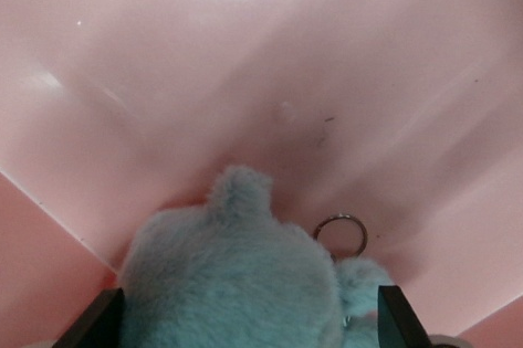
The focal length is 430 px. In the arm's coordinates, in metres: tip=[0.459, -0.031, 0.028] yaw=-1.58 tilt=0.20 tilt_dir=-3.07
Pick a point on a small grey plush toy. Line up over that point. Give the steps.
Small grey plush toy: pixel (244, 313)
Spot straight below the gripper: (251, 294)
Error right in the image ≈ -0.001 m
Error up in the image ≈ 0.012 m (as if seen from straight overhead; perspective puts the point's pixel below the landing spot)
Image right, in the arm's axes = (cos(yaw), sin(yaw)) = (cos(-1.58), sin(-1.58)) = (-0.009, -1.000)
Image up, in the arm's axes = (-sin(yaw), cos(yaw)) = (1.000, -0.009)
Move = error right × image right + error up × image up = -0.001 × (-0.009, -1.000) + 0.012 × (1.000, -0.009) = (0.012, 0.001) m
New position = tip + move = (0.459, -0.031) + (0.012, 0.001) = (0.471, -0.030) m
Distance to move = √(0.012² + 0.001²) = 0.012 m
Lined up already (within 0.02 m)? 0.012 < 0.02, so yes
